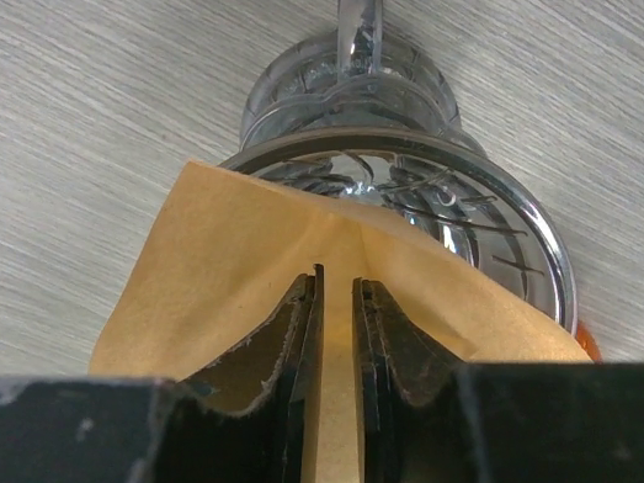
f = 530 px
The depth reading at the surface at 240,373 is 80 mm.
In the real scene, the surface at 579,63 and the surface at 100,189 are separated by 266 mm, point to point.
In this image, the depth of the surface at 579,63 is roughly 261 mm.
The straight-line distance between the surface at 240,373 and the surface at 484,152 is 232 mm.
